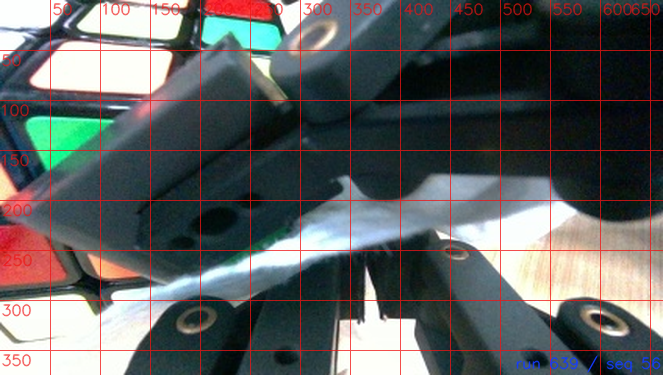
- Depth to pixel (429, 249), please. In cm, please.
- Depth: 7.3 centimeters.
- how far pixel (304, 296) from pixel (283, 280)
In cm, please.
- 0.9 centimeters or so.
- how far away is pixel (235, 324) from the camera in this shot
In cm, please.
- Close to 5.8 centimeters.
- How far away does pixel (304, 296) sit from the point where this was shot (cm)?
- That's 6.1 centimeters.
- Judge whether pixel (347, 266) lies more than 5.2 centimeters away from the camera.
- yes
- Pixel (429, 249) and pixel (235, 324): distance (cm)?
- Around 4.1 centimeters.
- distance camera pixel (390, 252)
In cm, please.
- Pixel (390, 252) sits about 7.5 centimeters away.
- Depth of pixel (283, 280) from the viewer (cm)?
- Estimated at 7.0 centimeters.
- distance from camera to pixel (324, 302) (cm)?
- About 6.0 centimeters from the camera.
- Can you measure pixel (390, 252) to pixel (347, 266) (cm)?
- Roughly 1.0 centimeters in a straight line.
